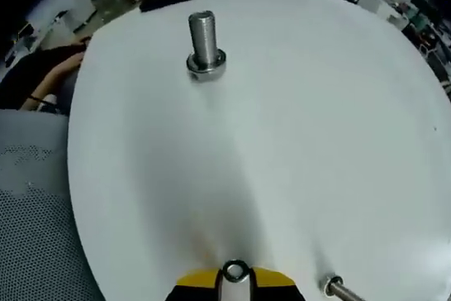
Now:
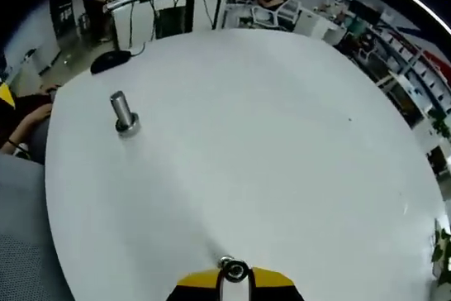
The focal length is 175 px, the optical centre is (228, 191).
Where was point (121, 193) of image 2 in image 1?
[193, 167]
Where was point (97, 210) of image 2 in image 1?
[149, 189]
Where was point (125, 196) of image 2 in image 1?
[201, 172]
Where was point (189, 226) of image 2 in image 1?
[299, 232]
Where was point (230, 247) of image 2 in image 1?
[337, 261]
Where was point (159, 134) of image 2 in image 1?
[257, 85]
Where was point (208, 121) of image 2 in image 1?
[321, 86]
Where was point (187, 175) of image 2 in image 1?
[302, 156]
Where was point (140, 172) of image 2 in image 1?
[228, 137]
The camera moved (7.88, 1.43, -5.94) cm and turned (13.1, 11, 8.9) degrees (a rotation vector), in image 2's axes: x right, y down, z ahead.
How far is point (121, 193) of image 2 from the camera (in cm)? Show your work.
In image 1: (193, 167)
Lens distortion: too large to triangulate
Depth ≈ 18.2 cm
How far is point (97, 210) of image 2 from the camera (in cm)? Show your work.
In image 1: (149, 189)
Lens distortion: too large to triangulate
Depth ≈ 17.0 cm
